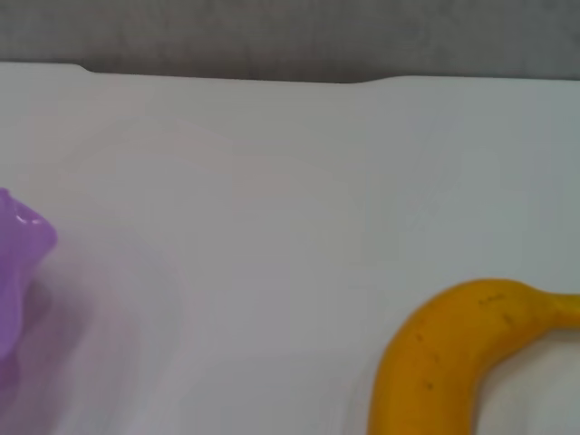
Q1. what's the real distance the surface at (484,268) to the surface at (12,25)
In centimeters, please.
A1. 62.9 centimeters.

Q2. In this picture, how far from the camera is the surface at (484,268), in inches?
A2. 12.0 inches.

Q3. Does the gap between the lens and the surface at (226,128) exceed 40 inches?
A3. No.

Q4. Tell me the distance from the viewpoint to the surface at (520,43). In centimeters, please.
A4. 48.2 centimeters.

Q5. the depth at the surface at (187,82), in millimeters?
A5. 590 millimeters.

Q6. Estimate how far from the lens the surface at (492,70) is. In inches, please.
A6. 19.9 inches.

